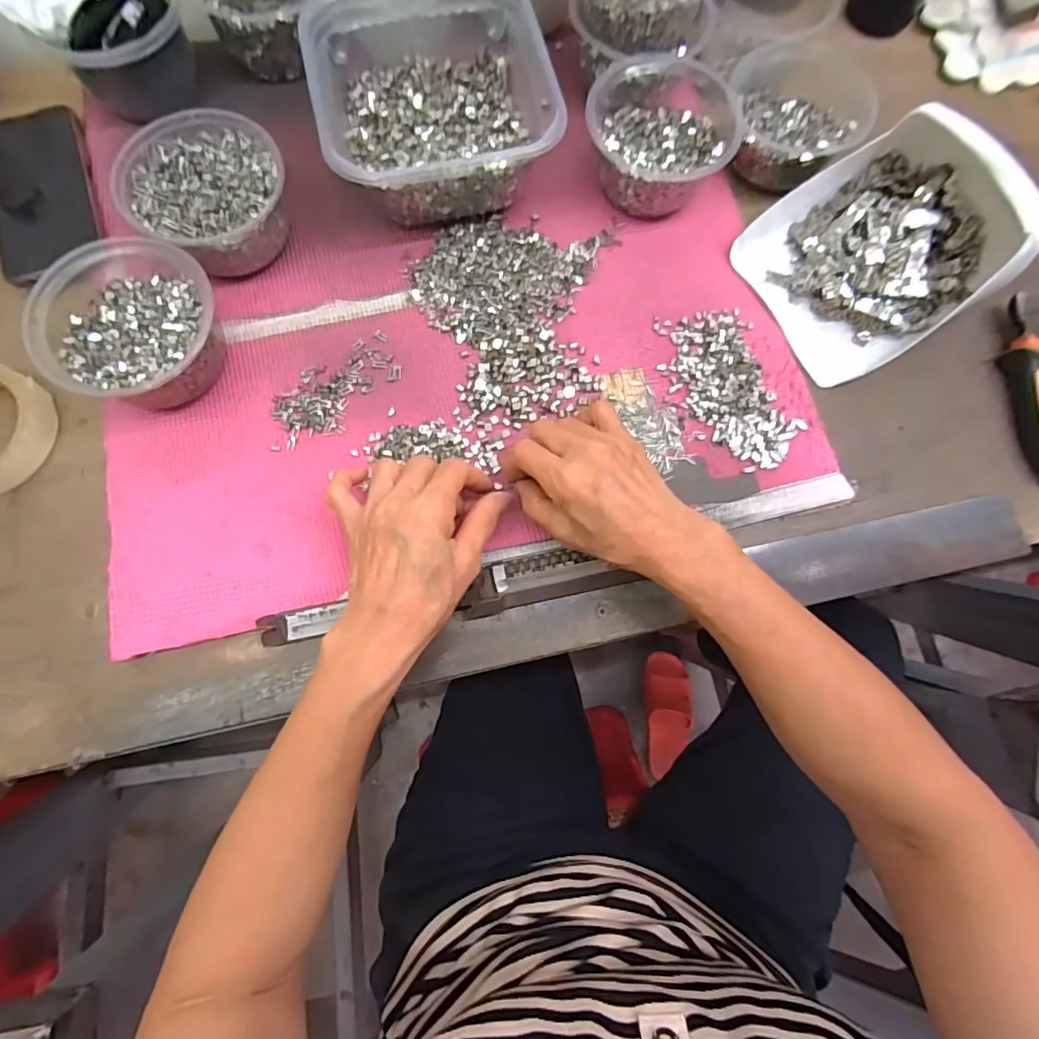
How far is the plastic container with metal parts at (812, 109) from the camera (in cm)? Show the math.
Opposite edges: (782, 42), (781, 195)
Actual span: about 13.0 cm
Span in the image = sqrt((782 - 781)^2 + (195 - 42)^2) = 153 px
Focal length: about 530 px
Distance = focal length * actual span / span in the image = 530 * 13.0 / 153 = 45.0 cm
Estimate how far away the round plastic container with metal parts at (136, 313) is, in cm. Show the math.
Opposite edges: (21, 330), (223, 331)
Actual span: about 14.2 cm
Span in the image = sqrt((223 - 21)^2 + (331 - 330)^2) = 202 px
Distance = focal length * actual span / span in the image = 530 * 14.2 / 202 = 37.3 cm
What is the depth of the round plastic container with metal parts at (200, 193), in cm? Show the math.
Opposite edges: (111, 189), (284, 189)
Actual span: about 13.2 cm
Span in the image = 284 - 111 = 173 px
Distance = focal length * actual span / span in the image = 530 * 13.2 / 173 = 40.4 cm
